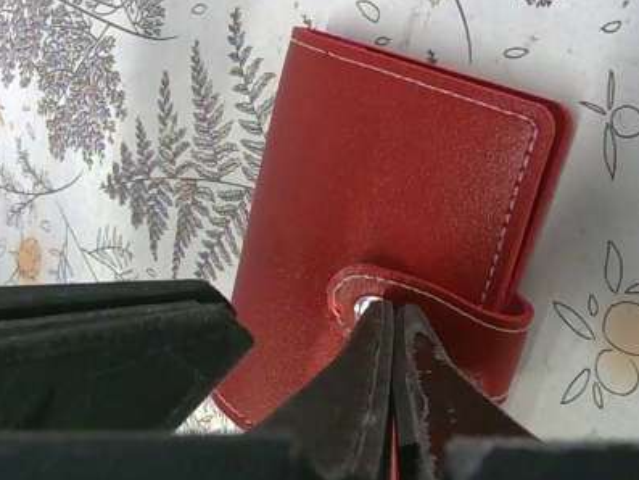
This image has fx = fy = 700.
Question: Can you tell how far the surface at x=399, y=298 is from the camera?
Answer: Around 14.6 centimeters.

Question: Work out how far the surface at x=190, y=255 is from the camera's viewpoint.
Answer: Around 22.8 centimeters.

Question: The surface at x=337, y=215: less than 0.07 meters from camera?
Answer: Nope.

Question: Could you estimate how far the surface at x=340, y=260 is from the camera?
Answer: Around 16.2 centimeters.

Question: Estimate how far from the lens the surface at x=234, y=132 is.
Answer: Around 21.1 centimeters.

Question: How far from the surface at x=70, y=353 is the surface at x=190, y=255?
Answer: Around 10.9 centimeters.

